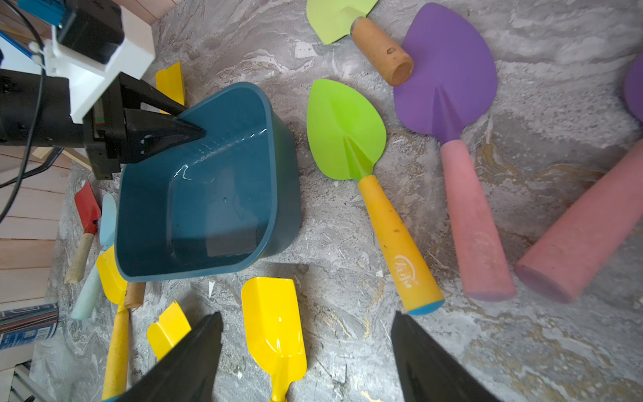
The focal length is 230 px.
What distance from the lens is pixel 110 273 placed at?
1.208 ft

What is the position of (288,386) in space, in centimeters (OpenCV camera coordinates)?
(-1.9, 16.7, 21.4)

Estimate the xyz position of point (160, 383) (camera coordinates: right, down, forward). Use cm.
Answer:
(-3.9, 4.6, 6.0)

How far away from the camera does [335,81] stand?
229 mm

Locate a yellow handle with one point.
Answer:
(400,247)

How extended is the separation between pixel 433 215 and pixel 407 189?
2.8 centimetres

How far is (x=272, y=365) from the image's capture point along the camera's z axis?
0.712ft

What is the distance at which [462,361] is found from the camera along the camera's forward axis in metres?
0.160

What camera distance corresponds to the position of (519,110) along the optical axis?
0.548ft

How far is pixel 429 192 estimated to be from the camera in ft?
0.613

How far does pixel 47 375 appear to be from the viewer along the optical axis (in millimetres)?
451

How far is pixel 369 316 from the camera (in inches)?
7.58

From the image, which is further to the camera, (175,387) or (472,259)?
(472,259)

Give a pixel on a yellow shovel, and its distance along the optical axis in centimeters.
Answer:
(273, 324), 22.6 centimeters

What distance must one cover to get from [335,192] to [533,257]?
0.146 meters

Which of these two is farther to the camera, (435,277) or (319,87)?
(319,87)

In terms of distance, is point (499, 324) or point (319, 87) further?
point (319, 87)

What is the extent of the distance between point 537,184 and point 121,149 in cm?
35.7

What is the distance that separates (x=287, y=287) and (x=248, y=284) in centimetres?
4.4
